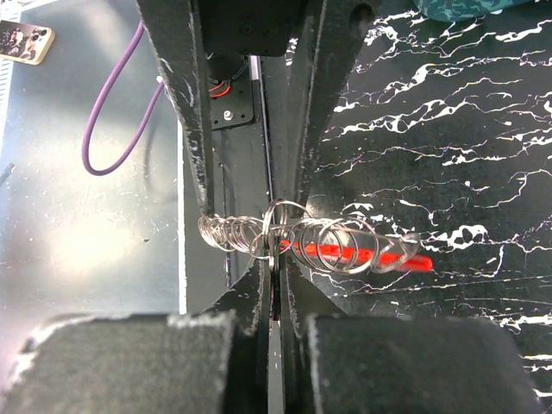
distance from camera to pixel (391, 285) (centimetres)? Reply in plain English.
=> Seen from the camera, pixel (391, 285) lies at a depth of 38.3 centimetres.
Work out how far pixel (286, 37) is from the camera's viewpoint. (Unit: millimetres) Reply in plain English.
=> The depth of pixel (286, 37) is 146 millimetres.
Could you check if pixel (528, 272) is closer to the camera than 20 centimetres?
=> No
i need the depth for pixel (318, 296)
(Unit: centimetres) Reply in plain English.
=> Measured from the camera, pixel (318, 296) is 9.2 centimetres away.
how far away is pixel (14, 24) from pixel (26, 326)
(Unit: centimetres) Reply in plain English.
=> Pixel (26, 326) and pixel (14, 24) sit about 56.0 centimetres from each other.
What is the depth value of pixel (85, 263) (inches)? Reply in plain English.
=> The estimated depth of pixel (85, 263) from the camera is 18.7 inches.
